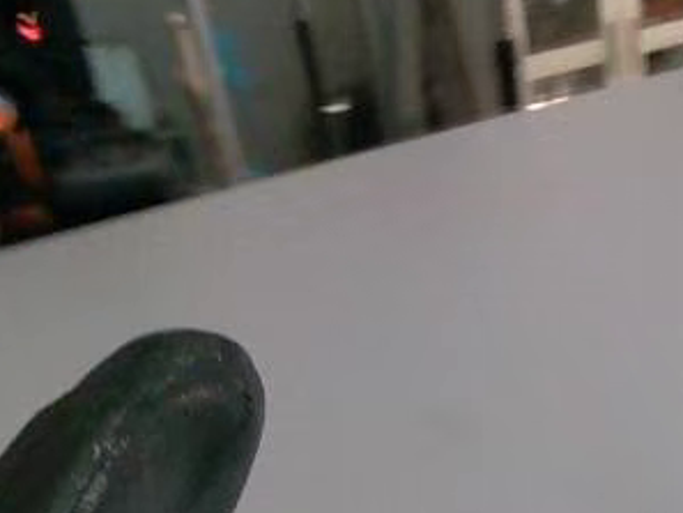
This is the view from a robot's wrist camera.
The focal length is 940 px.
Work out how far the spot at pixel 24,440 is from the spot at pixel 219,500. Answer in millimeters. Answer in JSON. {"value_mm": 26}
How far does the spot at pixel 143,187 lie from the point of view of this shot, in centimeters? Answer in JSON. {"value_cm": 85.0}
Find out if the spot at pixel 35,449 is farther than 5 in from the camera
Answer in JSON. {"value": false}
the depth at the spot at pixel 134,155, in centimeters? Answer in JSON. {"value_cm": 86.5}
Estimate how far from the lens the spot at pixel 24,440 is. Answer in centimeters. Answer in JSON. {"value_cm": 7.6}
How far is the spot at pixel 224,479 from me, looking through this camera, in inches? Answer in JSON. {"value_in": 3.8}
